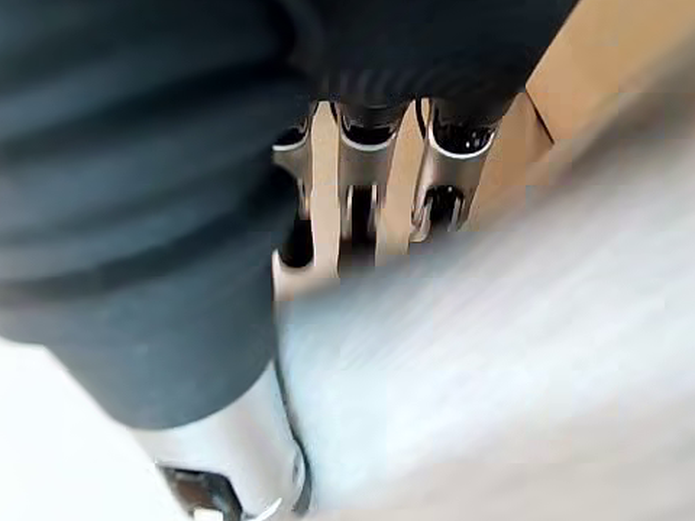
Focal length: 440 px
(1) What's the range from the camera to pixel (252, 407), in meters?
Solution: Pixel (252, 407) sits about 0.074 meters away.
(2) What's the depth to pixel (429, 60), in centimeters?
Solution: Looks like 6.5 centimeters.
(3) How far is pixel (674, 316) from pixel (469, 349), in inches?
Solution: The distance is about 1.5 inches.
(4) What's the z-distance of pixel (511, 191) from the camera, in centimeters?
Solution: 9.0 centimeters from the camera.
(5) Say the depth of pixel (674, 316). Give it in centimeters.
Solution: The depth is 8.4 centimeters.
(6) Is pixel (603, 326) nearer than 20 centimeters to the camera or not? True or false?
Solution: true
